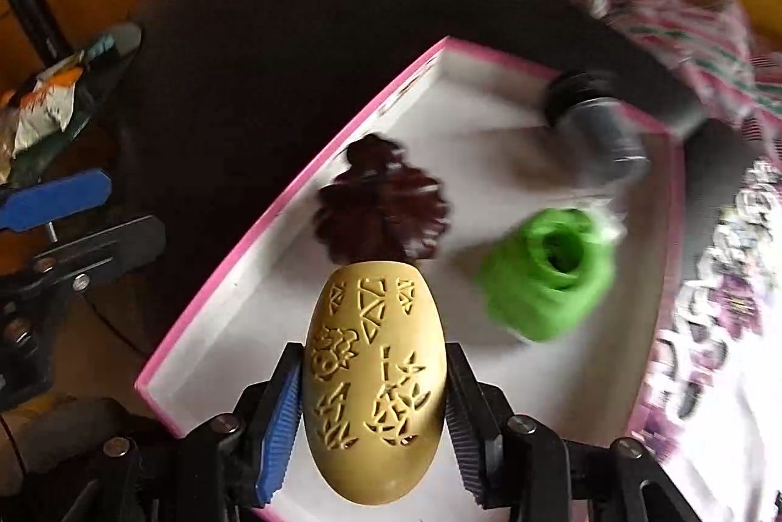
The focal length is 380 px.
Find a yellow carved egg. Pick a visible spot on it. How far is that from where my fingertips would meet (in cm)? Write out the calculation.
Where the fingertips would meet: at (375, 353), depth ≈ 12.9 cm
Yellow carved egg: at (375, 381), depth ≈ 9.5 cm
Forward = object depth − fingertip depth = 9.5 − 12.9 = -3.4 cm
Right of the fingertips ≈ 0.0 cm
Down from the fingertips ≈ -0.2 cm
Straight-line distance = √(forward² + right² + down²) = √((-3.4)² + 0.0² + (-0.2)²) = 3.4 cm
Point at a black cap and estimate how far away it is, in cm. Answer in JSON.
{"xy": [578, 91], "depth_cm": 17.9}
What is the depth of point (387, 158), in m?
0.17
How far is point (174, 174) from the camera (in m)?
0.25
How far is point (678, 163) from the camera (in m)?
0.17
